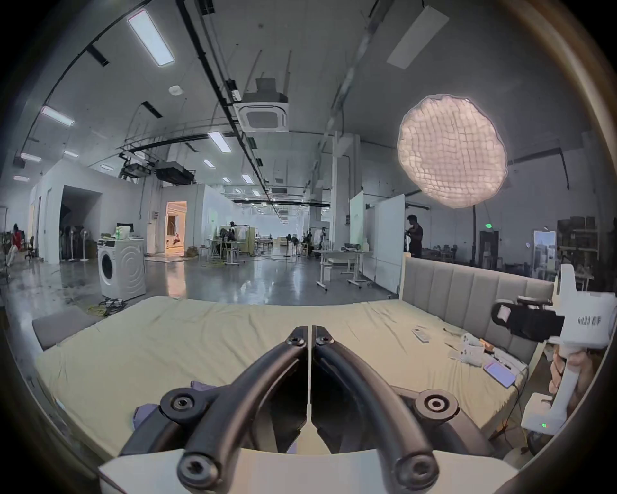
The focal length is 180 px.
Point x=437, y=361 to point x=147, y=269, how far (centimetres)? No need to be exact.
578 cm
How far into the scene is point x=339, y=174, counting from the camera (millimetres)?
6368 mm
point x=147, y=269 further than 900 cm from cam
no
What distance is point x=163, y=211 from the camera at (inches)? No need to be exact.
238 in
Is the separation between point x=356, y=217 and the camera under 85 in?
no
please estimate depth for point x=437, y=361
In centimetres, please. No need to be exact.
53 cm
